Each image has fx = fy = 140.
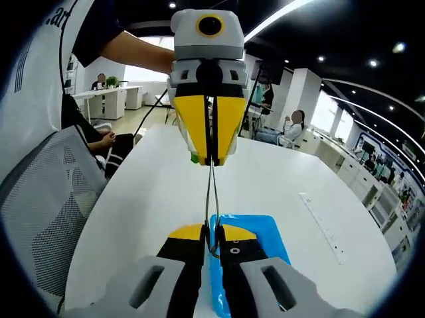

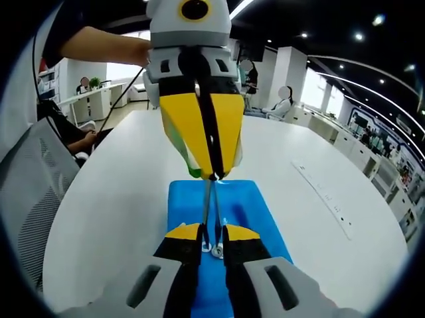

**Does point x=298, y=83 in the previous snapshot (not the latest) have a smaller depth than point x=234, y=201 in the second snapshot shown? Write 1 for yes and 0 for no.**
0

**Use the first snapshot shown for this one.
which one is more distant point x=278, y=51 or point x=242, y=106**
Point x=278, y=51.

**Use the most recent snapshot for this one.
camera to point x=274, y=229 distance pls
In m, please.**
Roughly 0.14 meters.

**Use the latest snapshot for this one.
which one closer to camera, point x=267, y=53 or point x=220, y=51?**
Point x=220, y=51.

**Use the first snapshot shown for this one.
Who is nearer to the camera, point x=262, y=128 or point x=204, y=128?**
Point x=204, y=128.

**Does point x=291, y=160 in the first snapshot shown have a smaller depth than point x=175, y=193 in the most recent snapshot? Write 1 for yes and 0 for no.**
0

